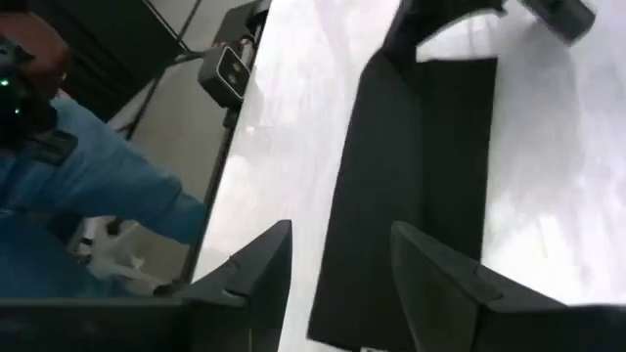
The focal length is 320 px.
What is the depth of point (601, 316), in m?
0.039
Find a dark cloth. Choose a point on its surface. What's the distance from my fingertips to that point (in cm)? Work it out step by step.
Where the fingertips would meet: at (344, 232), depth ≈ 10.9 cm
Dark cloth: at (412, 180), depth ≈ 22.8 cm
Ahead = object depth − fingertip depth = 22.8 − 10.9 = 11.9 cm
Right of the fingertips ≈ 6.0 cm
Down from the fingertips ≈ -1.7 cm
Total distance = √(ahead² + right² + down²) = √(11.9² + 6.0² + (-1.7)²) = 13.4 cm
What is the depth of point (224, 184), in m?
0.298
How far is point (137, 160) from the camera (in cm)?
74.5
